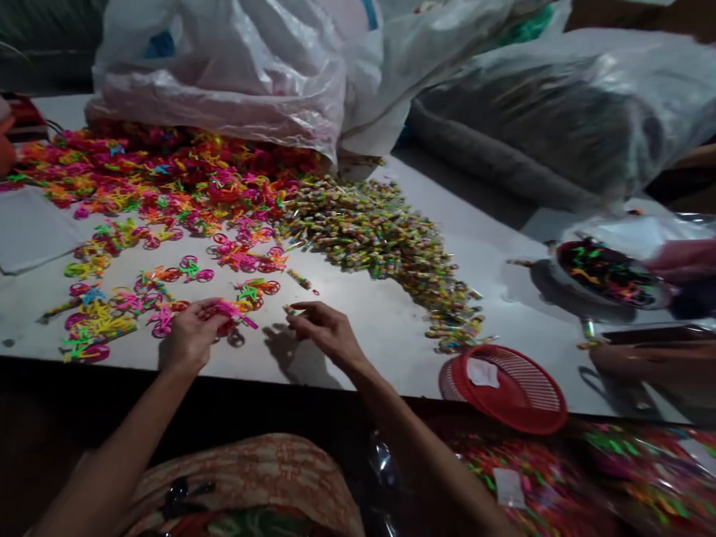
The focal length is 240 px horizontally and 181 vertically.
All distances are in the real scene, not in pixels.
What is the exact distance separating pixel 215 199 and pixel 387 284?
43.6 cm

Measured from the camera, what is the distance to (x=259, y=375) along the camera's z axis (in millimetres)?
315

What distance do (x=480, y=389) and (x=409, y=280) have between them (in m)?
0.245

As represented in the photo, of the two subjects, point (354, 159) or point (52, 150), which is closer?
point (52, 150)

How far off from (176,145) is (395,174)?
2.058ft

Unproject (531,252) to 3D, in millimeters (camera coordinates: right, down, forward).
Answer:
(369, -49, 759)

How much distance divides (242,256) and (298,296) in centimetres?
14.1

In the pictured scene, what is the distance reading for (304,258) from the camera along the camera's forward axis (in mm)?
479

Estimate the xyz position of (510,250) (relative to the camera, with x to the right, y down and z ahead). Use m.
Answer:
(0.324, -0.054, 0.744)

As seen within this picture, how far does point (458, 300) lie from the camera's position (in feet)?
1.805

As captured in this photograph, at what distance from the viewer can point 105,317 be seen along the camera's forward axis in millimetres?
248

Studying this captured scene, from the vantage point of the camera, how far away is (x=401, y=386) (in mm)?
417

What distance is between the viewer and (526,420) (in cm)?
40.5

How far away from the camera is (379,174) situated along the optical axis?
79.2cm

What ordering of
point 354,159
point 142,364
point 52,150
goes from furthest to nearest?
1. point 354,159
2. point 52,150
3. point 142,364

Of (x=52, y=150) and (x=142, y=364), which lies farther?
(x=52, y=150)

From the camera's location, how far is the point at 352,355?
11.93 inches

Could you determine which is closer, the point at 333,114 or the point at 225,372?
the point at 225,372

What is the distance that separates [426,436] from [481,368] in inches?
8.79

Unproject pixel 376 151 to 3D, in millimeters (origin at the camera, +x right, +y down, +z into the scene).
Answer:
(36, -398, 680)

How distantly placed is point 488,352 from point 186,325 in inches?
19.03

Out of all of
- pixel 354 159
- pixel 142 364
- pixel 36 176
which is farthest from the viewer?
pixel 354 159

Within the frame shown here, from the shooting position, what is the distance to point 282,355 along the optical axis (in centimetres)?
35.1
